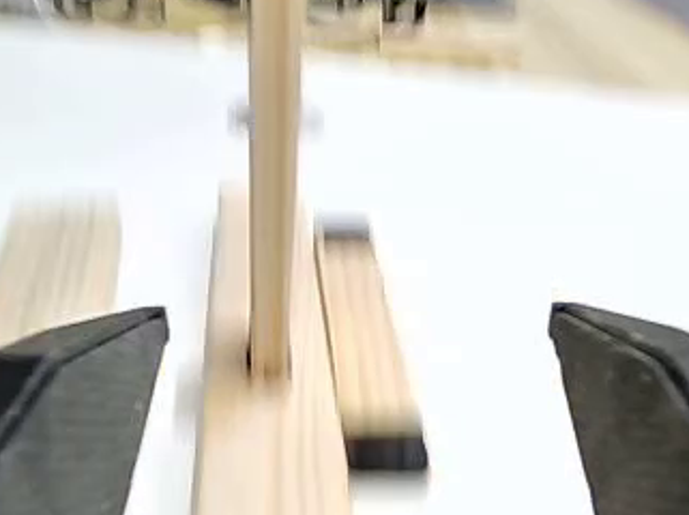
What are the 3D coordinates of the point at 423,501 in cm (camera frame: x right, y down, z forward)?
(2.2, 6.8, 17.8)

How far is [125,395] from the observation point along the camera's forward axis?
0.087 meters

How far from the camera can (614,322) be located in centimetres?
8.3

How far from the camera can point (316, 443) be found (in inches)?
7.33

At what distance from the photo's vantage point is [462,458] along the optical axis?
0.191 metres

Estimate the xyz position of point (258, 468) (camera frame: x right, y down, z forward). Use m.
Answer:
(-0.023, 0.058, 0.177)

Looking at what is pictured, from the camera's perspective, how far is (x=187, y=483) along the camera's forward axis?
0.174m

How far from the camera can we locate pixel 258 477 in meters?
0.174

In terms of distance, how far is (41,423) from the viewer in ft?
0.217

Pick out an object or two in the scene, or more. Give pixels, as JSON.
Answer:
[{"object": "crossbar", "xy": [273, 116]}]

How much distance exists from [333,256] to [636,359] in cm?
19.5

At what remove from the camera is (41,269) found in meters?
0.228
